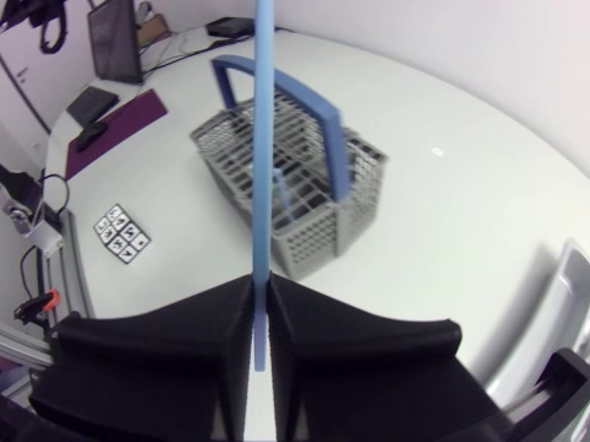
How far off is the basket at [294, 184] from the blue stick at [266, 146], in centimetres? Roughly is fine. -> 20 centimetres
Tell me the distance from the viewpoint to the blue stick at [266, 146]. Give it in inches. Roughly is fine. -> 3 inches.
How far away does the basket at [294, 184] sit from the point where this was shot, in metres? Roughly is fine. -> About 0.28 metres from the camera.
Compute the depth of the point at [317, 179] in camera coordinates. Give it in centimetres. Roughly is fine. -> Its depth is about 27 centimetres.
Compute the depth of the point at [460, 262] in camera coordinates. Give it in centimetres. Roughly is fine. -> Maybe 32 centimetres.
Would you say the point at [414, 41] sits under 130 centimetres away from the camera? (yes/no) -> Yes
